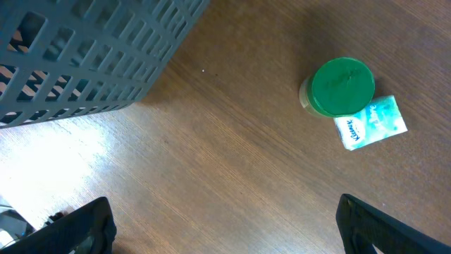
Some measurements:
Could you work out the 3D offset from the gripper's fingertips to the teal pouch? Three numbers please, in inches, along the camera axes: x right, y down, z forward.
(7.8, -1.5, 8.0)

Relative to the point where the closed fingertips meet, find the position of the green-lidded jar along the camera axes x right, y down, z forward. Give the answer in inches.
(4.9, -2.9, 6.2)

